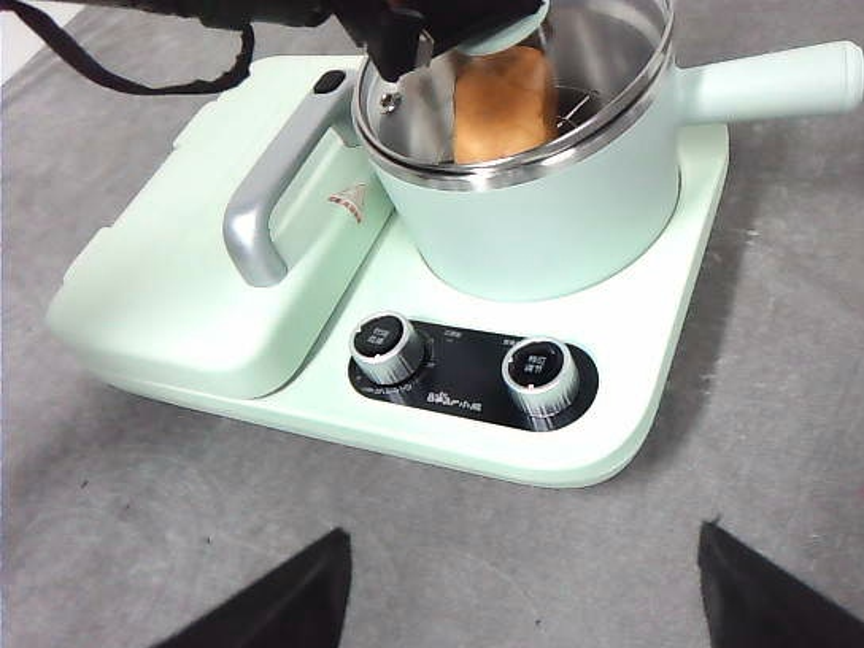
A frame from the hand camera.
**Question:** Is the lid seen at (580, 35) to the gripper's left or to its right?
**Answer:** right

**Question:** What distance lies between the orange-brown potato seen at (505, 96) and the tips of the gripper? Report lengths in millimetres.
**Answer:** 280mm

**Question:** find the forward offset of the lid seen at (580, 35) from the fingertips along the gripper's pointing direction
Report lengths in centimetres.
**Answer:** 31.3cm

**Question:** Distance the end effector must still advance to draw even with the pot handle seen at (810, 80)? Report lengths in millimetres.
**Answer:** 251mm

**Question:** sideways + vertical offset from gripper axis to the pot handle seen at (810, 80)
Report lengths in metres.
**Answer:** right: 0.131m and up: 0.081m

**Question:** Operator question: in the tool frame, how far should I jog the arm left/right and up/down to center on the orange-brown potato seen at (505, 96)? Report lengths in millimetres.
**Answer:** left: 8mm and up: 74mm

